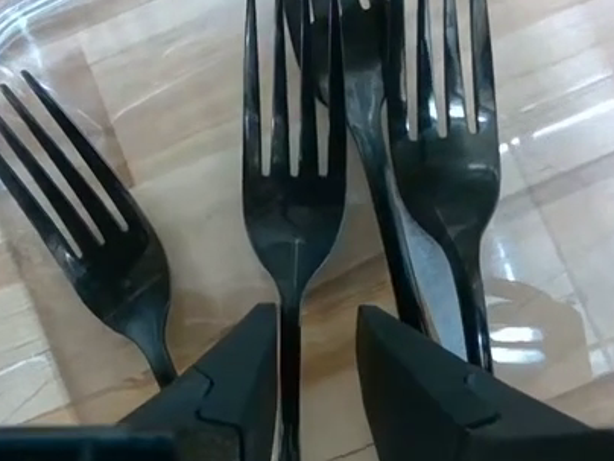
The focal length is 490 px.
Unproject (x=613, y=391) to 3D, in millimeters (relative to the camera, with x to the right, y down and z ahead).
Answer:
(73, 39, 122)

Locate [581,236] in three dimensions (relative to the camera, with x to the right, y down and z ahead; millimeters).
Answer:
(67, 2, 124)

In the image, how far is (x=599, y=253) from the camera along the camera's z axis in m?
0.12

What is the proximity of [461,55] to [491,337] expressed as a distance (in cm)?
6.8

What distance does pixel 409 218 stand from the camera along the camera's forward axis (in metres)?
0.12

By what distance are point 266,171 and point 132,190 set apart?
0.03 metres

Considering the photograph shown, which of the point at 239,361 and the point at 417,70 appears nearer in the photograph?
the point at 239,361

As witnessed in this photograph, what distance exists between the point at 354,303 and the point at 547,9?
8.8cm

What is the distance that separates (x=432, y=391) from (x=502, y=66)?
9.1 centimetres

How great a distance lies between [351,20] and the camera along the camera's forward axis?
0.12 m

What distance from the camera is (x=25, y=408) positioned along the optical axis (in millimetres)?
113

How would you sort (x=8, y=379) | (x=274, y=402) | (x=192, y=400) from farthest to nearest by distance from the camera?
(x=8, y=379) > (x=274, y=402) > (x=192, y=400)

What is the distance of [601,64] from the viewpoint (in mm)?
128

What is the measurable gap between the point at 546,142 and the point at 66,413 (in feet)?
0.44

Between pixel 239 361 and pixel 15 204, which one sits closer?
pixel 239 361

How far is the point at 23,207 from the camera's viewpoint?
11.6cm

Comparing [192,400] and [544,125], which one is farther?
[544,125]

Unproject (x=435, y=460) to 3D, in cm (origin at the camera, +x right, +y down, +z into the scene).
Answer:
(1.7, 3.1, 6.8)

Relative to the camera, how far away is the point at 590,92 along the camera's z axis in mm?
127

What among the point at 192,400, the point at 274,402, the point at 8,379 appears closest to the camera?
the point at 192,400

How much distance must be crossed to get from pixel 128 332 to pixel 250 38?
0.252 feet

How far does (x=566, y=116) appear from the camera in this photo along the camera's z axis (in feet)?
0.41

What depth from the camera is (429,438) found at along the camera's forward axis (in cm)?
7.0
